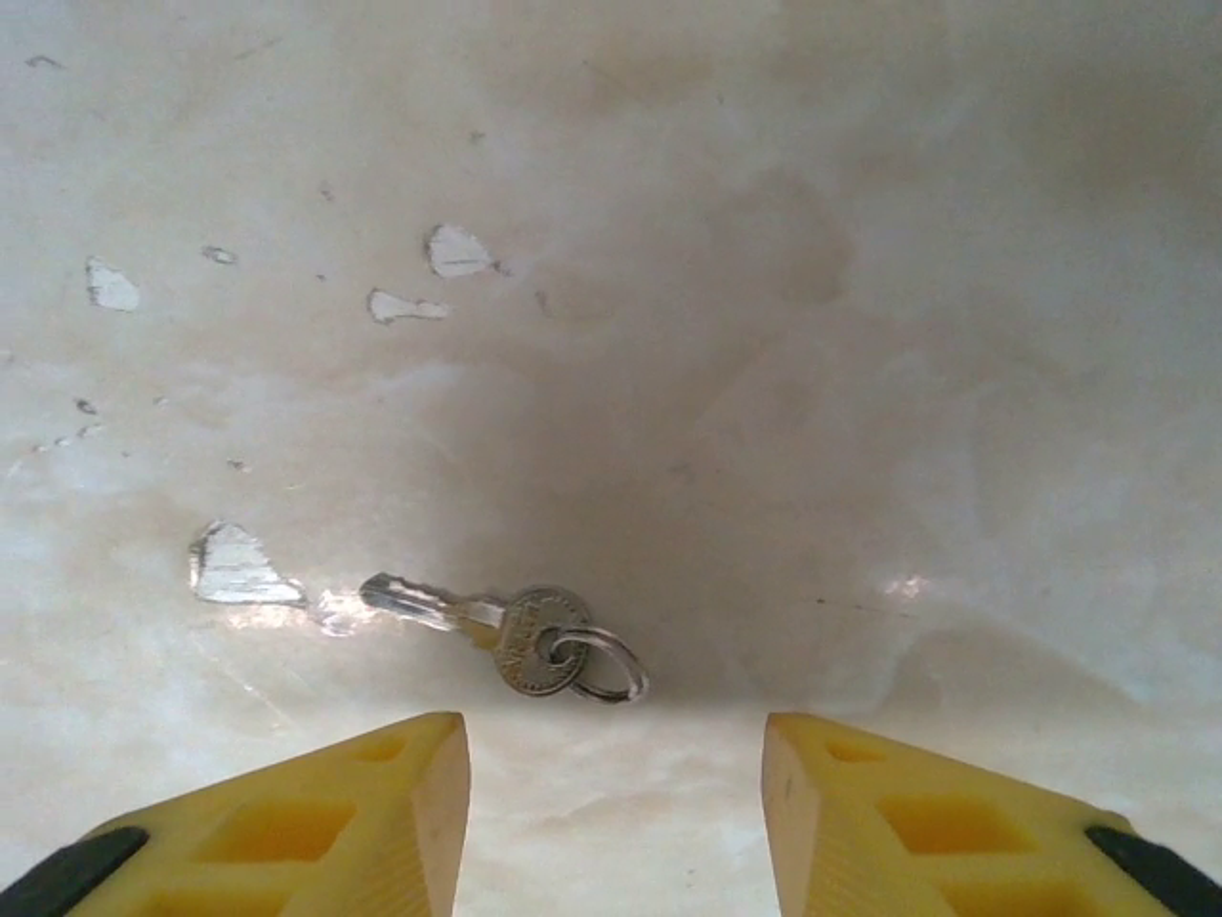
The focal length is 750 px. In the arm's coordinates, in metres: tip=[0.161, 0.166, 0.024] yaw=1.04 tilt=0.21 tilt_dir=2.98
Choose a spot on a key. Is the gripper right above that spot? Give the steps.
Key: pixel (516, 629)
Spot straight below the gripper: (624, 674)
Error right in the picture: about -0.016 m
Error up in the picture: about 0.007 m
Picture right, in the arm's axes = (cos(yaw), sin(yaw)) = (cos(1.04), sin(1.04)) = (0.506, 0.862)
Picture up, in the arm's axes = (-sin(yaw), cos(yaw)) = (-0.862, 0.506)
Move = error right * picture right + error up * picture up = -0.016 * (0.506, 0.862) + 0.007 * (-0.862, 0.506) = (-0.014, -0.010) m
Target = tip + move = (0.161, 0.166) + (-0.014, -0.010) = (0.147, 0.156) m
Length of the move = sqrt((-0.014)^2 + (-0.010)^2) = 0.017 m
Lined up (within 0.02 m)? 0.017 < 0.02, so yes
